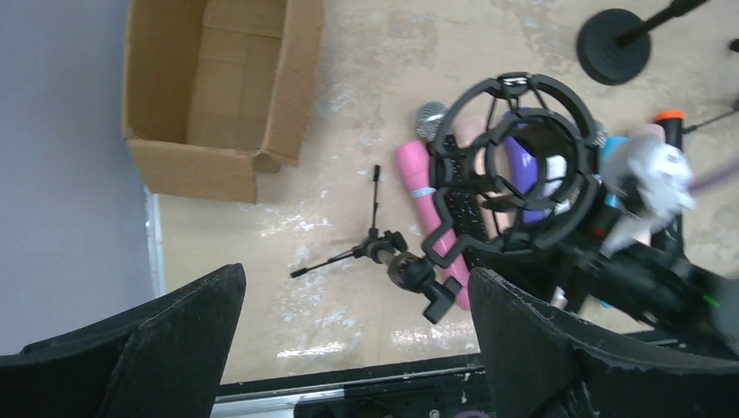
What's the z-distance of the spot at [61, 249] from the camera? (in cm) Tell me briefly. Answer: Maybe 37.5 cm.
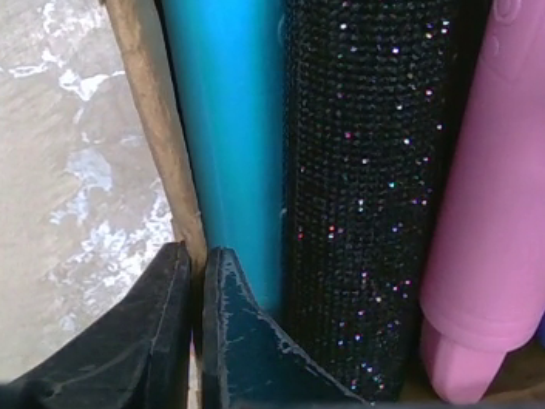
What's the z-distance of the spot at [252, 221] from the camera? (in cm) Tell me briefly. Answer: Maybe 17.3 cm.
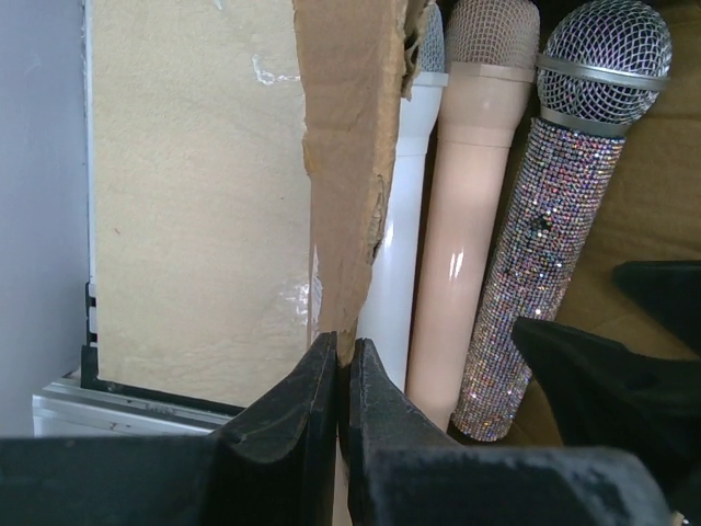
What's the z-distance of the spot at [478, 89] from the camera? (in cm) Tell me briefly. Answer: Maybe 20.4 cm.
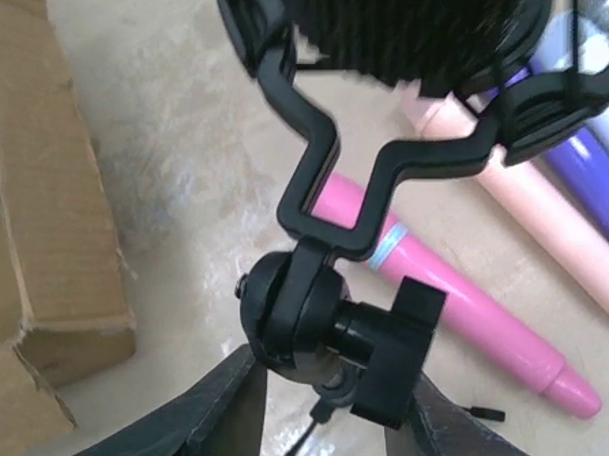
What's the z-distance of the spot at [210, 453] from the camera? (in cm) Tell me briefly. Answer: Maybe 8.9 cm.
